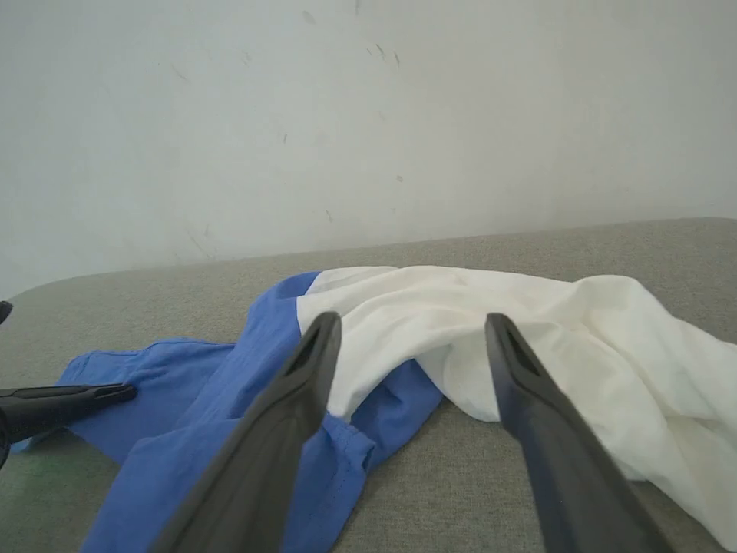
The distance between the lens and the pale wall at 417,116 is 19.0 inches.
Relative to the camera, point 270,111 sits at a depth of 20.8 inches.
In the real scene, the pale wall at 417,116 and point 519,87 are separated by 5.1 inches, point to point.
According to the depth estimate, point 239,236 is 26.3 inches from the camera.
